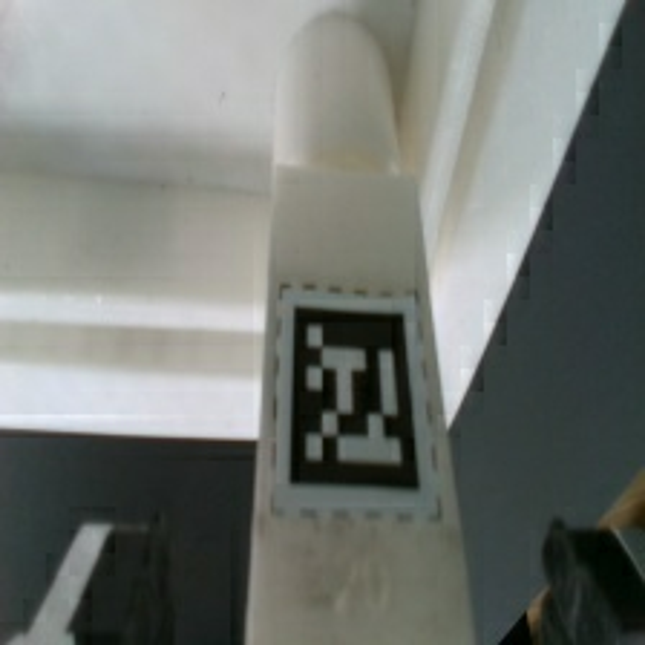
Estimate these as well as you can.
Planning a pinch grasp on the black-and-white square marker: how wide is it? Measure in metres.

0.025 m

